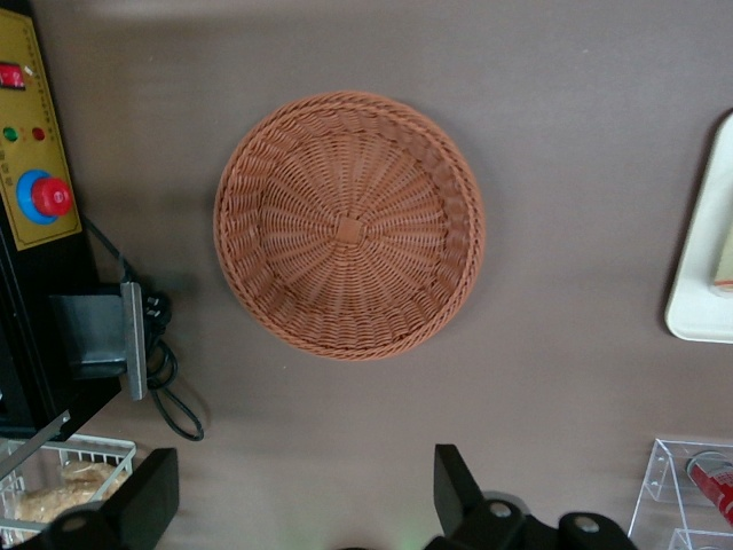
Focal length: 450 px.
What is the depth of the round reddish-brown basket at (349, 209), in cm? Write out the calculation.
Actual span ≈ 28.9 cm
Opposite edges: (214, 225), (482, 225)
Span in pixels = 482 - 214 = 268 px
Distance from the camera = focal length · actual span / span in pixels = 450 · 28.9 / 268 = 48.5 cm
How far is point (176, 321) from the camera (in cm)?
59.2
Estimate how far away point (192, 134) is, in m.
0.513
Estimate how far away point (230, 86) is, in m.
0.492
